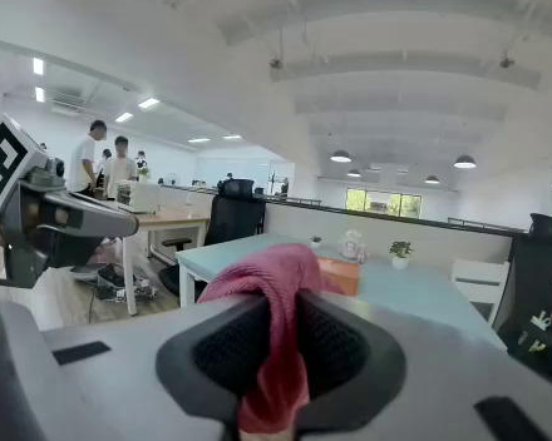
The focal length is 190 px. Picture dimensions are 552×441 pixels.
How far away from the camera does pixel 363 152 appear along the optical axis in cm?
565.0

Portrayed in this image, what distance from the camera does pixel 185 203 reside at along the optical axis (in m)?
1.72

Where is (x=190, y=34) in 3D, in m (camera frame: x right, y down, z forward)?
(-1.369, -2.739, 1.914)

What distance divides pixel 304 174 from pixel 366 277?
5.99 metres

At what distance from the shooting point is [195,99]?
103.10 inches

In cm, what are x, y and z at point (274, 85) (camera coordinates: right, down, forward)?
(-8.3, -312.2, 372.8)

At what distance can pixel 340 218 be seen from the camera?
1.22m

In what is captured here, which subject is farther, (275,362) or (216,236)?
(216,236)

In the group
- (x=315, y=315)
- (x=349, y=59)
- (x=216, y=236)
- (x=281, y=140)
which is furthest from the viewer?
(x=281, y=140)

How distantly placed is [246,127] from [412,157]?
196.51 inches

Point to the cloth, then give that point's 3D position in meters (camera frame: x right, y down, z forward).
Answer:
[276, 321], at (0.000, 0.056, 0.099)

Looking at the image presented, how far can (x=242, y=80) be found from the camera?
3.09m

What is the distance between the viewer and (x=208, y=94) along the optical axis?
2.75 m

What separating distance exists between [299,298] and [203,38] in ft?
12.19

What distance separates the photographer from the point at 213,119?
3.16 m

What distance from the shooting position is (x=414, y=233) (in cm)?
99.4

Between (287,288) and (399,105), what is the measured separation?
4.98 metres

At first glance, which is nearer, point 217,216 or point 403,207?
point 217,216

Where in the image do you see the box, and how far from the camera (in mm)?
(340, 274), 620 mm
